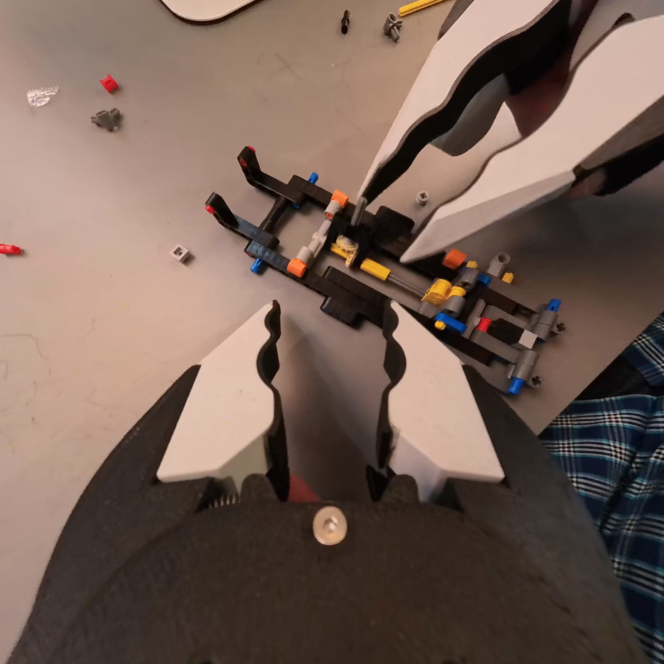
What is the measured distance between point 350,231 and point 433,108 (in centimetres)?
6.4

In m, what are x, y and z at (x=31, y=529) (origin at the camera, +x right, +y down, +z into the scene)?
(-0.145, 0.095, 0.134)

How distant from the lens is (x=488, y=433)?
6.9 cm

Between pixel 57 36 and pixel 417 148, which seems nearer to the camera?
pixel 417 148

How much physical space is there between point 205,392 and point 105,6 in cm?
32.4

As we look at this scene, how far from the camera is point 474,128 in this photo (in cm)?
14.1

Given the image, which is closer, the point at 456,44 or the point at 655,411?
the point at 456,44

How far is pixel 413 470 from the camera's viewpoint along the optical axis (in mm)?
67

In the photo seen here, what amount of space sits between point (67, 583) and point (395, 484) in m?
0.059

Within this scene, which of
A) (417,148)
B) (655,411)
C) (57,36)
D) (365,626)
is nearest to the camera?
(365,626)

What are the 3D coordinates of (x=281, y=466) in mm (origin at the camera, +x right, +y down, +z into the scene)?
(-26, 68, 142)

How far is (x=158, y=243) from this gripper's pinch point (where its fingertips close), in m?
0.114

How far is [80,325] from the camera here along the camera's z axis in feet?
0.516

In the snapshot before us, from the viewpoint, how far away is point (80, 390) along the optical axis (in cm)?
14.9

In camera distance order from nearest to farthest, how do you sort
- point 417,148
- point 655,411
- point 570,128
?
1. point 570,128
2. point 417,148
3. point 655,411

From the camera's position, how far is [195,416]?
74 mm

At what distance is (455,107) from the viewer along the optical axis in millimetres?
114

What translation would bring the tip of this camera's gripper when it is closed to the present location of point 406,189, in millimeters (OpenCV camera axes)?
(48, -77, 30)

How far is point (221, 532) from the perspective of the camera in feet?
0.158

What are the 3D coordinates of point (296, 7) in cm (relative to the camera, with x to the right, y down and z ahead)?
(-2.8, -25.0, 21.5)

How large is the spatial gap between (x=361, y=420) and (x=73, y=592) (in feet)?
0.391

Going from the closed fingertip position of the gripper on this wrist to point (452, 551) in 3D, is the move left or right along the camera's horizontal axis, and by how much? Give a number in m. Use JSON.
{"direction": "right", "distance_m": 0.020}

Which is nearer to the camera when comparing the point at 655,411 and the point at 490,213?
the point at 490,213

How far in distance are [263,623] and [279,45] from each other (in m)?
0.305

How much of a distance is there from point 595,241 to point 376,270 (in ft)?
0.467

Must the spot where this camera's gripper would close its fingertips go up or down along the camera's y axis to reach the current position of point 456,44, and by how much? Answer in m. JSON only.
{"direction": "up", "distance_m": 0.095}

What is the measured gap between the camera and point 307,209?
0.580 ft
